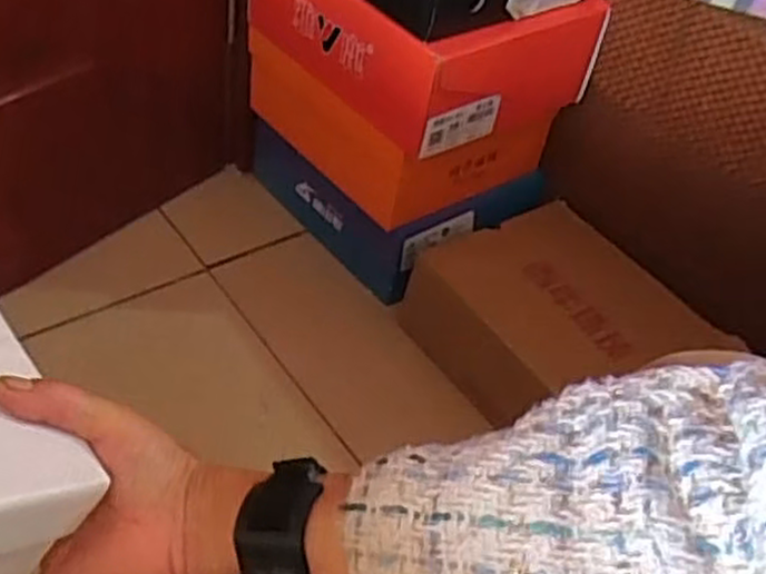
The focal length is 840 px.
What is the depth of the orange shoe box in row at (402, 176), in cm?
102.1
